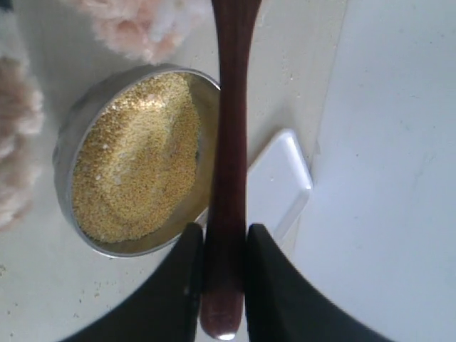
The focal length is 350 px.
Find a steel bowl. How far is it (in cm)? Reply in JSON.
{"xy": [87, 110], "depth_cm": 19.7}
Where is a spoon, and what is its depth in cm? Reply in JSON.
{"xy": [222, 298], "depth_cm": 10.4}
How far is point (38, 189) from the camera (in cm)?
24.6
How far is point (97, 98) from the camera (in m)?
0.203
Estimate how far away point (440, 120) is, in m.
0.396
